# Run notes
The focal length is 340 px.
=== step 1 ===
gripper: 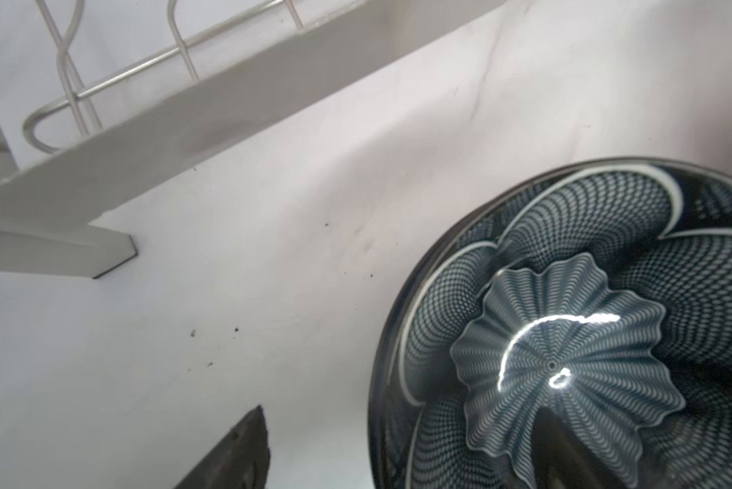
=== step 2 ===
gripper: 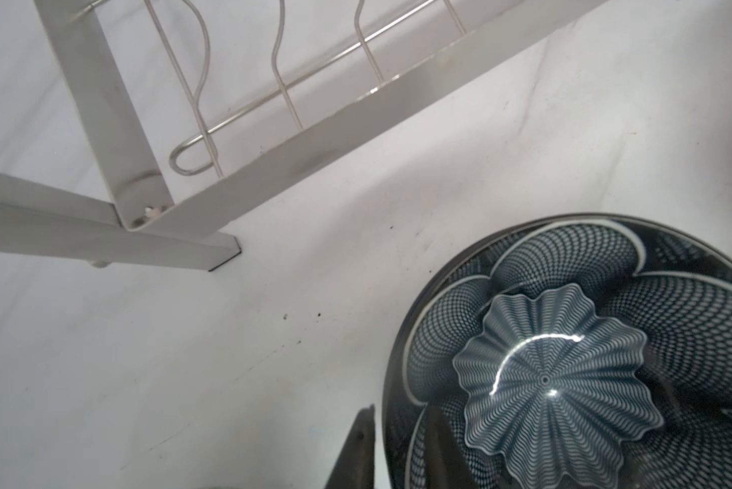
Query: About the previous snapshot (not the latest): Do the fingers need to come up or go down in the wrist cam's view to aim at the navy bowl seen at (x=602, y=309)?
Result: up
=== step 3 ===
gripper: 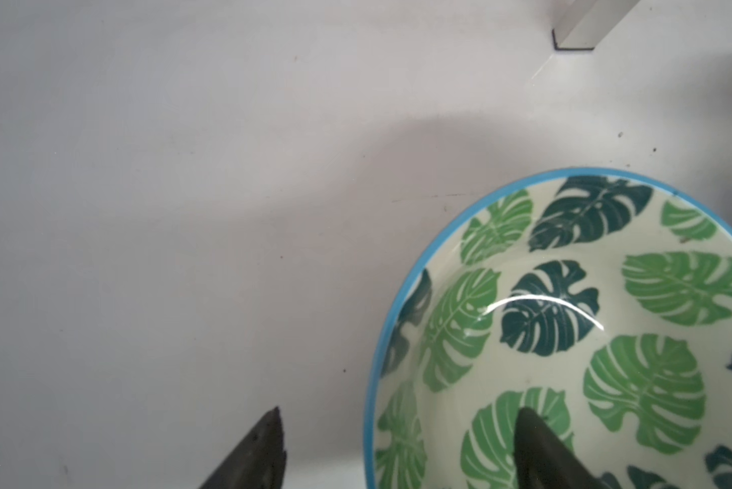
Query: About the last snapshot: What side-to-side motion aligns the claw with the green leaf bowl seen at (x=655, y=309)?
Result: 8.9 centimetres to the right
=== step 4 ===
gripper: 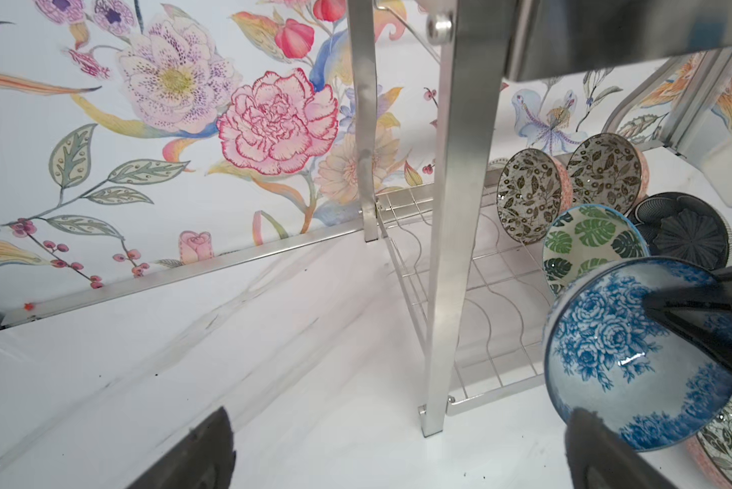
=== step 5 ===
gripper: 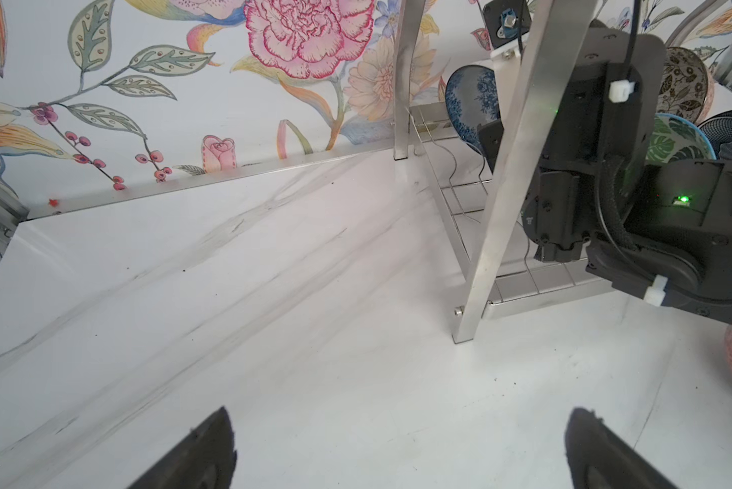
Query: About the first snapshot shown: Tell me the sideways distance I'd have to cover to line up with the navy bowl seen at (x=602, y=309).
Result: 7.1 centimetres to the right
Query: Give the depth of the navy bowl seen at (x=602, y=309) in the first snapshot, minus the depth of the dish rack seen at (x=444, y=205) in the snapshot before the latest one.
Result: -2.8 centimetres
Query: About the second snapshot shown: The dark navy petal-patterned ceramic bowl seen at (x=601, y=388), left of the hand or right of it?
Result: right
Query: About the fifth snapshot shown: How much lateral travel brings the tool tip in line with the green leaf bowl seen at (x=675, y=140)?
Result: 27.9 centimetres to the right
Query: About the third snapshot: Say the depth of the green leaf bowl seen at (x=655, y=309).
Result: approximately 11.8 centimetres
